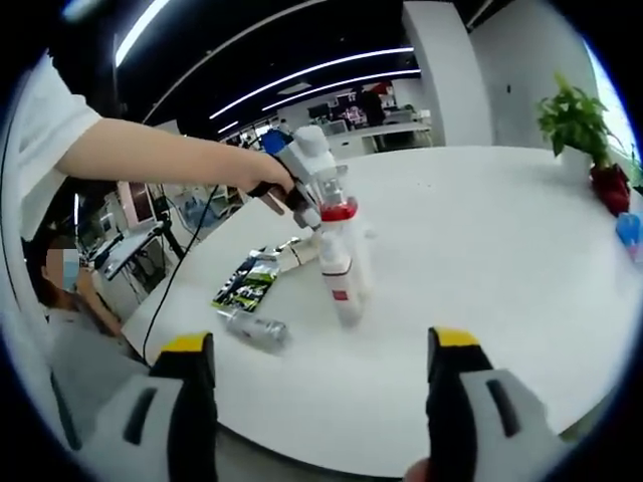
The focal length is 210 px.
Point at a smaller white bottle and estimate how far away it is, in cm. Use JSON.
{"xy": [336, 261], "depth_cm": 19.7}
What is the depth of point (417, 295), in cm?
24.2
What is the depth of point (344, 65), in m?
3.989
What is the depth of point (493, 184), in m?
0.419
